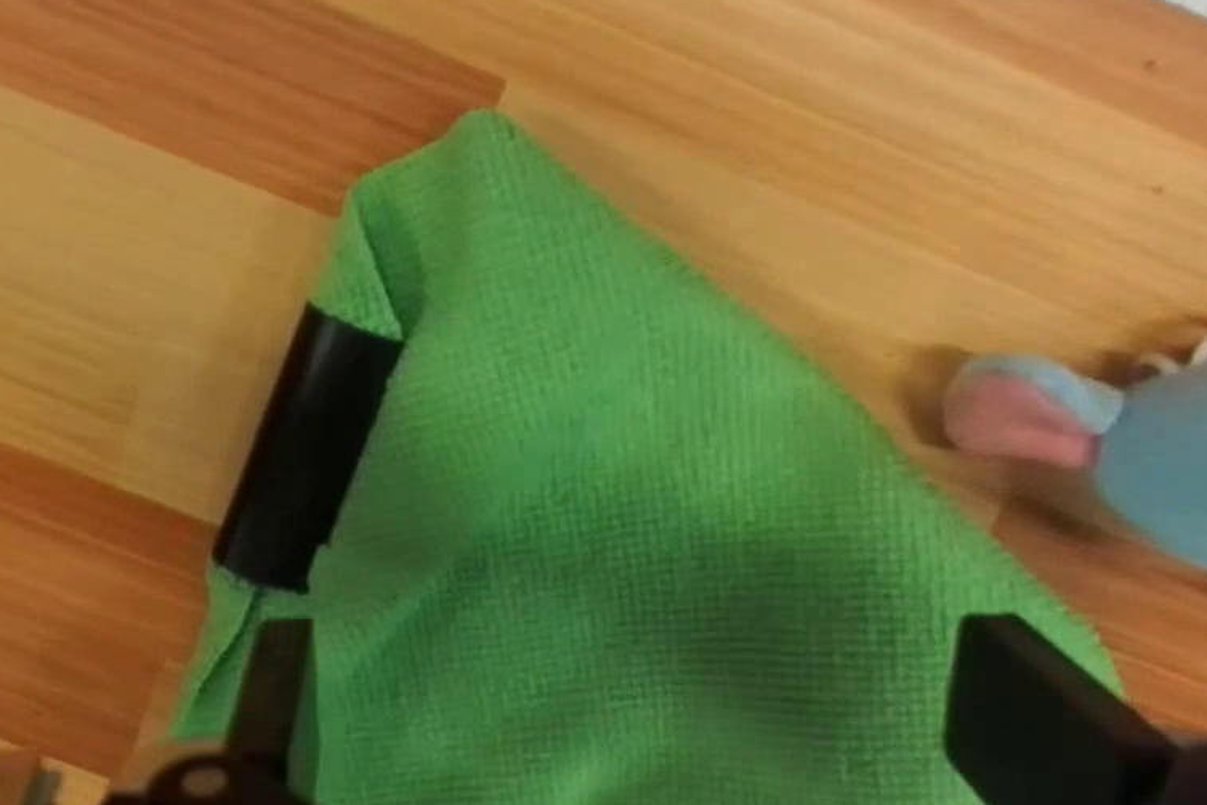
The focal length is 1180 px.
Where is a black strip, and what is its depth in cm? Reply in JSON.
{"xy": [314, 419], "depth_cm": 20.8}
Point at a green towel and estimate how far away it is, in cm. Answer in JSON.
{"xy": [649, 574], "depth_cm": 20.7}
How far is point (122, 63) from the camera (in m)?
0.221
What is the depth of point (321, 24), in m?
0.215
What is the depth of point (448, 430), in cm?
20.2
